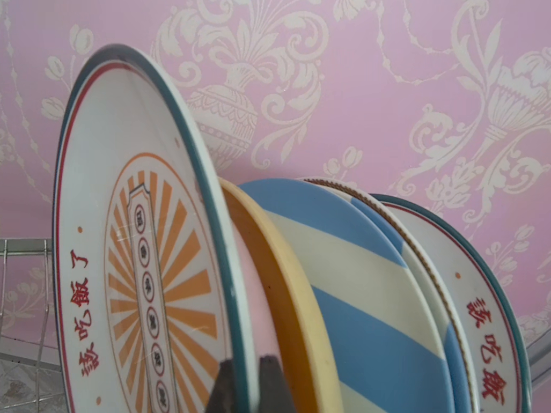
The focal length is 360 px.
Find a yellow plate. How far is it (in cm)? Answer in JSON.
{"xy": [309, 366], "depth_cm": 11.3}
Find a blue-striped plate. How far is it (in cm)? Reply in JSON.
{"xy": [384, 339], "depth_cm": 17.2}
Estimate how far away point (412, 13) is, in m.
0.332
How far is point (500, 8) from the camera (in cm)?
33.2
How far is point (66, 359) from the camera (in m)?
0.216
